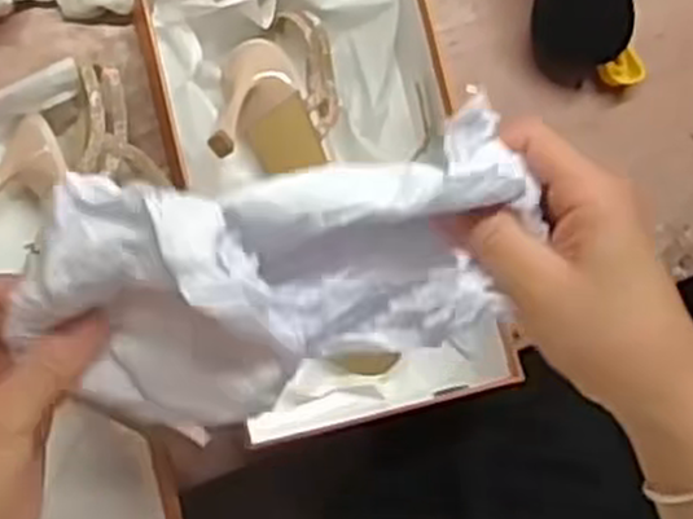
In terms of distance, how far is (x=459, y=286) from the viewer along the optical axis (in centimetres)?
39.6

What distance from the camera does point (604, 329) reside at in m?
0.393

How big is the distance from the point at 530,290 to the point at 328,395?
28.2cm

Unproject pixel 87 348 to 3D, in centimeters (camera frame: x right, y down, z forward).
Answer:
(-10.6, 3.7, 41.3)

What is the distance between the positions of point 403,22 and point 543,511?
1.057ft

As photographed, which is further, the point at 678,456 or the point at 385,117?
the point at 385,117

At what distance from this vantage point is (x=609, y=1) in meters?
0.677

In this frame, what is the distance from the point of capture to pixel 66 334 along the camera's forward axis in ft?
1.344

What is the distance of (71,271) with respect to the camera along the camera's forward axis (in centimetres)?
38.4

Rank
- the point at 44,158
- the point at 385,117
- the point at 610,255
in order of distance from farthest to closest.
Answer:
1. the point at 385,117
2. the point at 44,158
3. the point at 610,255

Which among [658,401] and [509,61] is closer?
[658,401]

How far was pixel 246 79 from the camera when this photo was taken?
626 mm

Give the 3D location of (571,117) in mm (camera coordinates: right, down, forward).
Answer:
(156, -99, 719)

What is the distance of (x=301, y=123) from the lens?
2.062 ft

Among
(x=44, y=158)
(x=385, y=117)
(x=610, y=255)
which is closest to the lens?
(x=610, y=255)

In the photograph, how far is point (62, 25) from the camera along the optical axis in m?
0.648

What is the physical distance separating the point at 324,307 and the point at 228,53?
0.992ft

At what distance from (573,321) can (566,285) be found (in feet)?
0.048

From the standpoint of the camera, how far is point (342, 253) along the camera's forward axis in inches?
16.86

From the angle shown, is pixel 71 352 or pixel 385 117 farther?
pixel 385 117

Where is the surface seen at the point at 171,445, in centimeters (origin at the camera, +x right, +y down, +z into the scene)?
(-10.9, 11.6, 63.0)

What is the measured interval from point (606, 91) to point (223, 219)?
16.54 inches

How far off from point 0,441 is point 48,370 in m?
0.033
